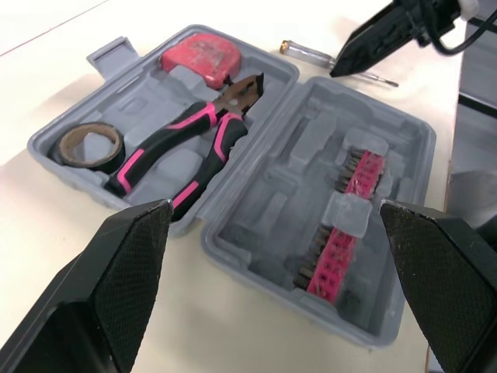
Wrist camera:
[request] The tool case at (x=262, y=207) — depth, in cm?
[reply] Its depth is about 20.1 centimeters.
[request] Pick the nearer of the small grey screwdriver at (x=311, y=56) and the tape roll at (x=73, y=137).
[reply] The tape roll, it seems.
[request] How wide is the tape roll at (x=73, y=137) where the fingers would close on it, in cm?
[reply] It measures about 4.4 centimeters.
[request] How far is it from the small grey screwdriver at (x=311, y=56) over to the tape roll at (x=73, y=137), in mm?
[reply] Approximately 236 millimeters.
